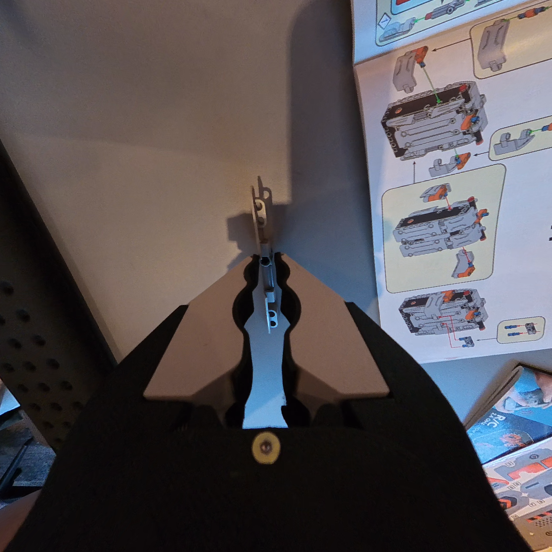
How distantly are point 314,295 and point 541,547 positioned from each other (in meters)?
0.354

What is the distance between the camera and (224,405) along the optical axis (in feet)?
0.234

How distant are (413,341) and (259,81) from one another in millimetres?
184

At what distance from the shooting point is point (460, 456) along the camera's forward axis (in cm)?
5.3

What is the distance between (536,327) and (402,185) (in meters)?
0.129

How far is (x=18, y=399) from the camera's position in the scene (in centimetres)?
20.5

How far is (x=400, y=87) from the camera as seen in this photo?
11.7 cm

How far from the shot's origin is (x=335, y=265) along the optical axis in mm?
158

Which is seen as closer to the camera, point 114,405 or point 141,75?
point 114,405

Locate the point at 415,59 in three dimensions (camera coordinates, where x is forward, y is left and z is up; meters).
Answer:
(0.115, -0.064, 0.099)

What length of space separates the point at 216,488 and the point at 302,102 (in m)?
0.157

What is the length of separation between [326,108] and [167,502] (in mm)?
161

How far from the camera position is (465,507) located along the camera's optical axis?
0.045 metres

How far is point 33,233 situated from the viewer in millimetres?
162

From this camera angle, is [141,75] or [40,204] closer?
[141,75]

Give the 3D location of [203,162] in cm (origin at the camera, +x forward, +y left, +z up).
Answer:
(14.4, 4.3, 6.7)

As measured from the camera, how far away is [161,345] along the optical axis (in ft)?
0.253

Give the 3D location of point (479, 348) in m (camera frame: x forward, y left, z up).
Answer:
(0.167, -0.136, -0.049)

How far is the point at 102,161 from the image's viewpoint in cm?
14.9

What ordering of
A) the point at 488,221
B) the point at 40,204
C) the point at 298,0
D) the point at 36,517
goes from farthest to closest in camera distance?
the point at 40,204 > the point at 488,221 > the point at 298,0 > the point at 36,517

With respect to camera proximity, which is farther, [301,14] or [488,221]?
[488,221]

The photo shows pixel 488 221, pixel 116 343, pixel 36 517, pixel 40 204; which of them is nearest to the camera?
pixel 36 517

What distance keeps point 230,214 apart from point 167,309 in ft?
0.289
